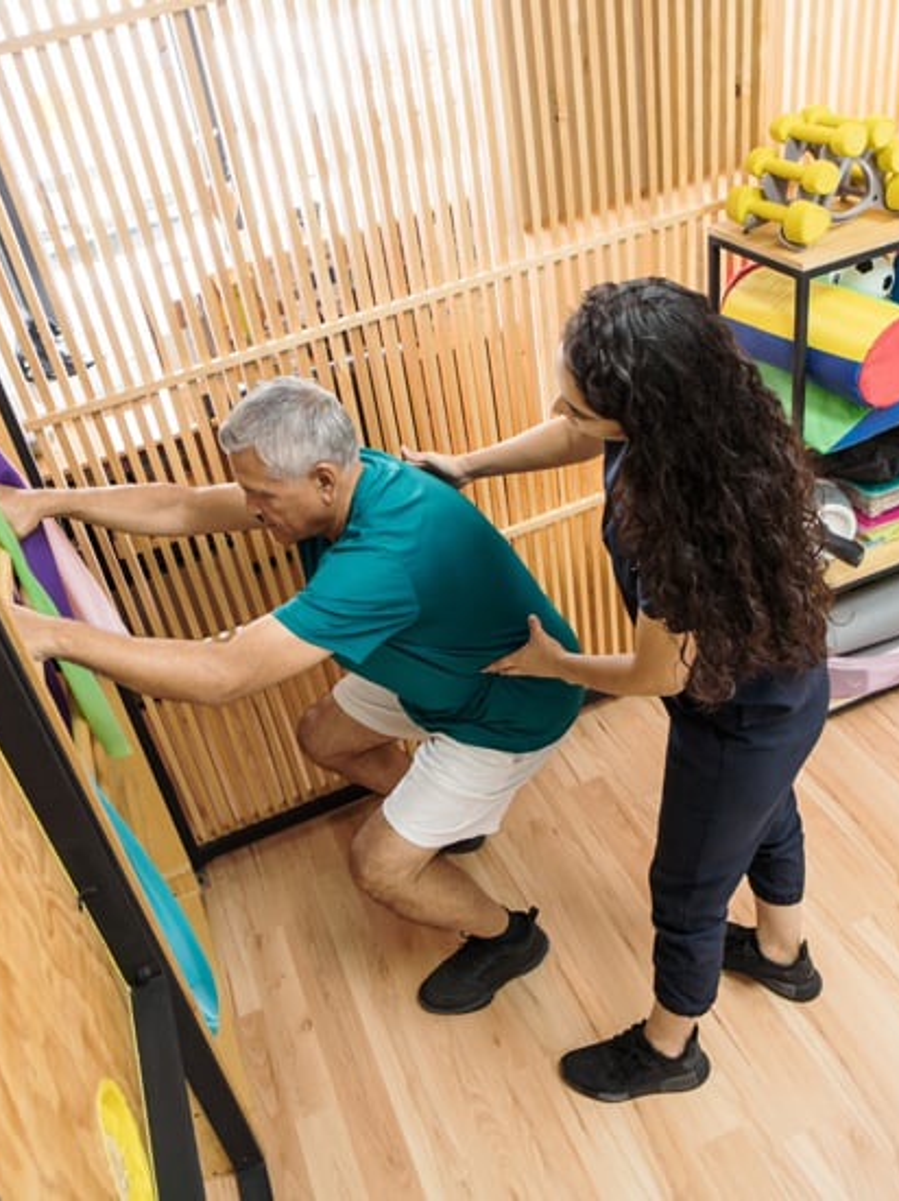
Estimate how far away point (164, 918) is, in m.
1.64
